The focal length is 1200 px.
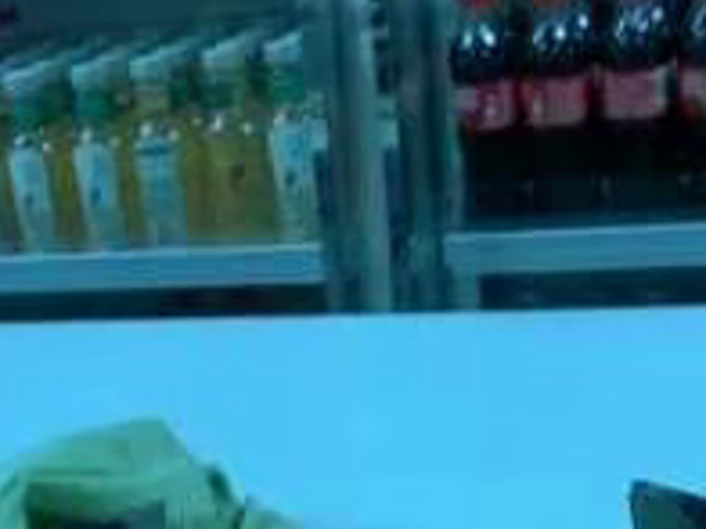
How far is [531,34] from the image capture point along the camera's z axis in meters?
0.78

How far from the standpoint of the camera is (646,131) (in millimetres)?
771

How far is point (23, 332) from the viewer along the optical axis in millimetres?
677

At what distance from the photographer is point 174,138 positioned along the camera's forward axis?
0.79 metres

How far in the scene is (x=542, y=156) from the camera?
2.617ft

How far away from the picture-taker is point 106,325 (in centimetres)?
67.7

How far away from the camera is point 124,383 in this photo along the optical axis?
600 mm

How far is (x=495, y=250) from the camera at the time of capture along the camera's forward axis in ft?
2.63

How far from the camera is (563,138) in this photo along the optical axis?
79.1 cm
